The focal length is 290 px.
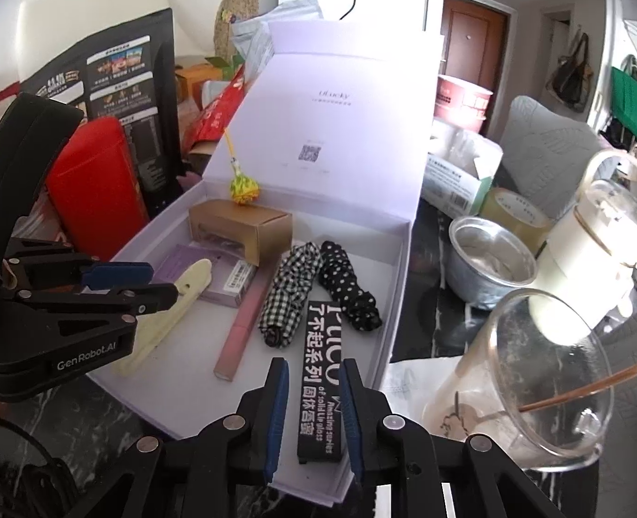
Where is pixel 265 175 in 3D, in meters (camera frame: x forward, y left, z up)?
(0.274, 0.052, 0.083)

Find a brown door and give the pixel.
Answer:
(473, 45)

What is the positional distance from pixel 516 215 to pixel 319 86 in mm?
287

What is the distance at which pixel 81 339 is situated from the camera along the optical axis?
80 mm

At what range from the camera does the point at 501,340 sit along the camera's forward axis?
0.106 metres

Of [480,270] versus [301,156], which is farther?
[301,156]

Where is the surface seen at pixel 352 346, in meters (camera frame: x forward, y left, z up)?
(0.209, -0.025, -0.065)

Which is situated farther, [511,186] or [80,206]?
[511,186]

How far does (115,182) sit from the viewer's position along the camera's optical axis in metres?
0.230

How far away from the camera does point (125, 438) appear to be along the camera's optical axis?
0.465 feet

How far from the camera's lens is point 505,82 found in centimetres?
234.8

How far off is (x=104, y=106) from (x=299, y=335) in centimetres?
35.1

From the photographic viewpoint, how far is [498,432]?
0.082 meters

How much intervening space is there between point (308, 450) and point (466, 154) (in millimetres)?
363

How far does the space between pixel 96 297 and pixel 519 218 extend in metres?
0.414

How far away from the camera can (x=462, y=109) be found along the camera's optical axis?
0.325 metres

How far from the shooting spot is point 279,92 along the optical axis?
11.97 inches

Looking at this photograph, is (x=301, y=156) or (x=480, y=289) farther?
(x=301, y=156)
